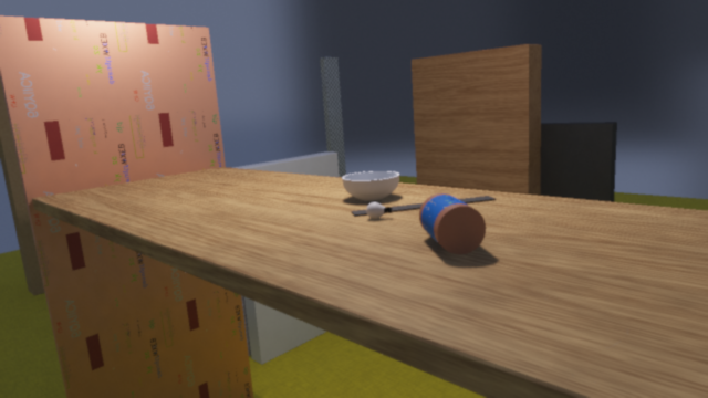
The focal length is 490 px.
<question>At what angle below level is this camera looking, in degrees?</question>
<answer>12</answer>
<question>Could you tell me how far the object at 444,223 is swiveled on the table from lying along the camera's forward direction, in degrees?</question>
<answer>7</answer>
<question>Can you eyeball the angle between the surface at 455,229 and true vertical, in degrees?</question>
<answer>0</answer>
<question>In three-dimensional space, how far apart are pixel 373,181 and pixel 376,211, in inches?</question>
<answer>5</answer>
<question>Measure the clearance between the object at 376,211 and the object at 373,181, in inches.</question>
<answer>4</answer>
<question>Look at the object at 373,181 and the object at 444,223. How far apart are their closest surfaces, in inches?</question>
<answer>8</answer>
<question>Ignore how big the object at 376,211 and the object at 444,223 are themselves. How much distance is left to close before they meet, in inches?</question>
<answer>3</answer>
